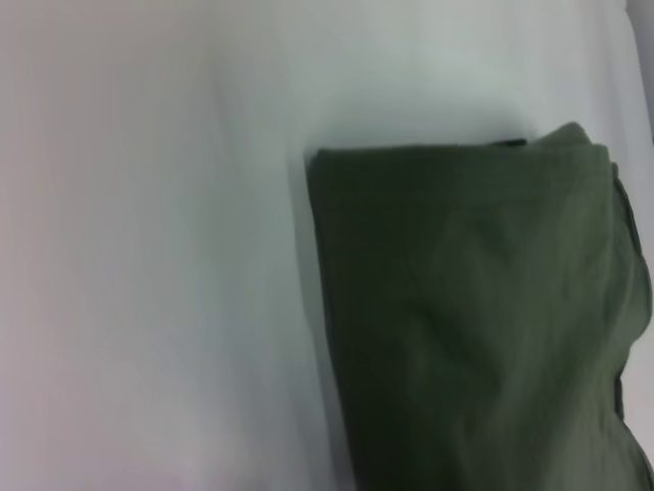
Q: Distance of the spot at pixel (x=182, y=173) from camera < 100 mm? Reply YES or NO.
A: NO
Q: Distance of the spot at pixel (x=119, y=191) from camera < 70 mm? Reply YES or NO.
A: NO
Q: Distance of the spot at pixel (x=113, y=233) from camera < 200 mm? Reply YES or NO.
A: YES
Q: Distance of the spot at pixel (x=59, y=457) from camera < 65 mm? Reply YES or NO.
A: NO
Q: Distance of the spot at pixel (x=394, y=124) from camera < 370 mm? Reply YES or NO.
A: YES
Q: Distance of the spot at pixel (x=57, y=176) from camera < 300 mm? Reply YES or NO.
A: YES
